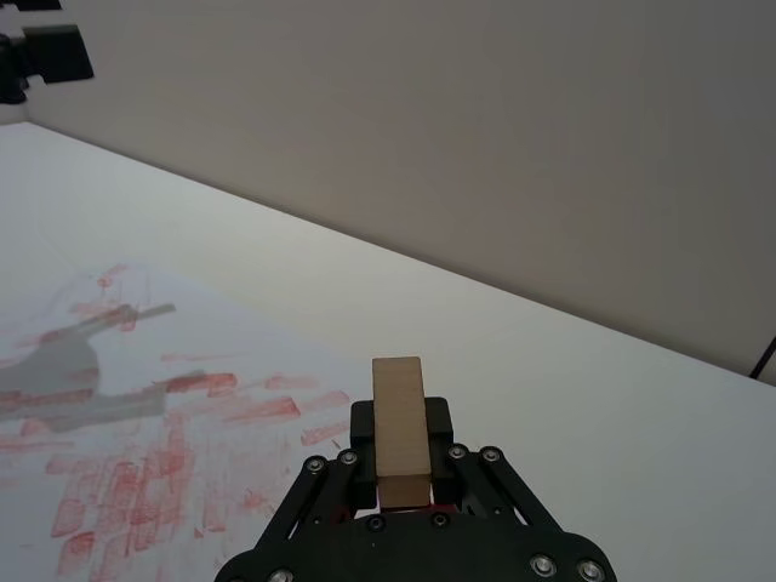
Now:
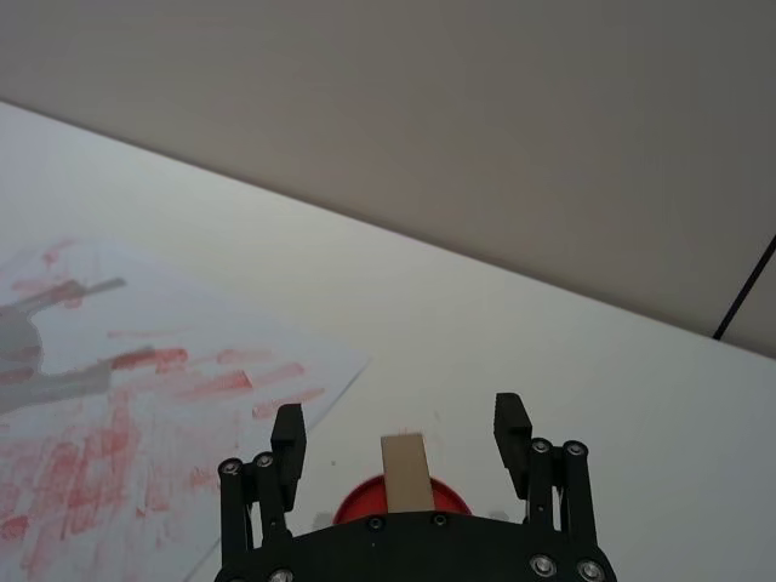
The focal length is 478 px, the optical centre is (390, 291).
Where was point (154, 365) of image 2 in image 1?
[206, 389]
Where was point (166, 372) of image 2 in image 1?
[217, 396]
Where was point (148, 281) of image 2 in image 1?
[197, 307]
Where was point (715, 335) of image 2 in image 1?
[752, 374]
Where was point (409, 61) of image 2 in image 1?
[449, 103]
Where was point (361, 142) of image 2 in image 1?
[400, 177]
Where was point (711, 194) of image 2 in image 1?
[746, 235]
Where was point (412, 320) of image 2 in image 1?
[451, 352]
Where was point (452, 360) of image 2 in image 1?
[492, 392]
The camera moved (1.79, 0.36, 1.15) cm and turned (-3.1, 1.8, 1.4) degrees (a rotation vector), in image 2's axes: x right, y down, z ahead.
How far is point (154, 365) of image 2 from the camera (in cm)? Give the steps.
In image 1: (206, 389)
Lens distortion: small
With the camera's turn undone = (206, 389) rotated by (3.1, -1.8, -1.4) degrees = (193, 368)
Disparity in x = 193 - 154 = 39 px
Pixels from centre = 193 - 390 = -197 px
Depth = (focal length * move right - pixels from centre * move ahead) / disparity = (478 * 1.79 - (-197) * 1.15) / 39 = (855.62 - (-226.55)) / 39 = 1082.17 / 39 = 27.7 cm
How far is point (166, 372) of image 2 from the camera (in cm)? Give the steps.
In image 1: (217, 396)
Lens distortion: small
With the camera's turn undone = (217, 396) rotated by (3.1, -1.8, -1.4) degrees = (204, 375)
Disparity in x = 204 - 166 = 38 px
Pixels from centre = 204 - 390 = -186 px
Depth = (focal length * move right - pixels from centre * move ahead) / disparity = (478 * 1.79 - (-186) * 1.15) / 38 = (855.62 - (-213.9)) / 38 = 1069.52 / 38 = 28.1 cm
